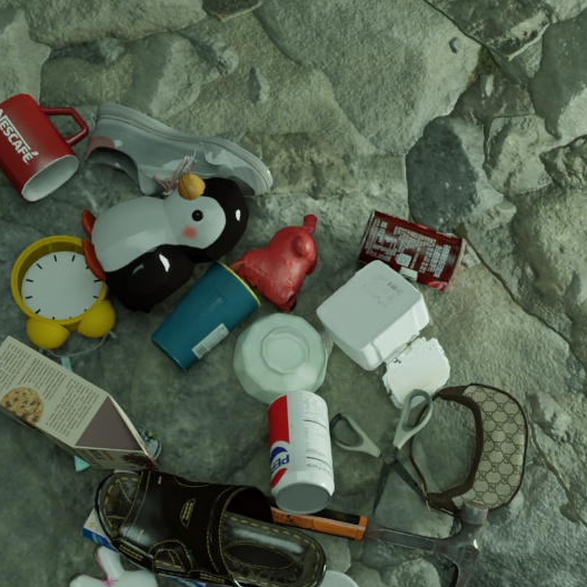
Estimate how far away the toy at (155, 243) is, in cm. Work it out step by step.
Opposite edges: (88, 266), (248, 207)
Real span ≈ 20.0 cm
Apparent span = √((248 − 88)² + (266 − 207)²) = 171 px
Focal length ≈ 1020 px
Depth = focal length × real span ÷ apparent span = 1020 × 20.0 ÷ 171 = 119.3 cm
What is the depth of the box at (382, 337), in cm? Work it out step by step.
Opposite edges: (349, 278), (444, 385)
Real span ≈ 17.4 cm
Apparent span = √((444 − 349)² + (385 − 278)²) = 143 px
Depth = focal length × real span ÷ apparent span = 1020 × 17.4 ÷ 143 = 124.1 cm
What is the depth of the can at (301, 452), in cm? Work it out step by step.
Opposite edges: (299, 390), (303, 514)
Real span ≈ 14.1 cm
Apparent span = √((303 − 299)² + (514 − 390)²) = 124 px
Depth = focal length × real span ÷ apparent span = 1020 × 14.1 ÷ 124 = 116.0 cm
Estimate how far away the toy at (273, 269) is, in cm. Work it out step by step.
Opposite edges: (316, 215), (248, 286)
Real span ≈ 11.9 cm
Apparent span = √((316 − 248)² + (286 − 215)²) = 98 px
Depth = focal length × real span ÷ apparent span = 1020 × 11.9 ÷ 98 = 123.9 cm
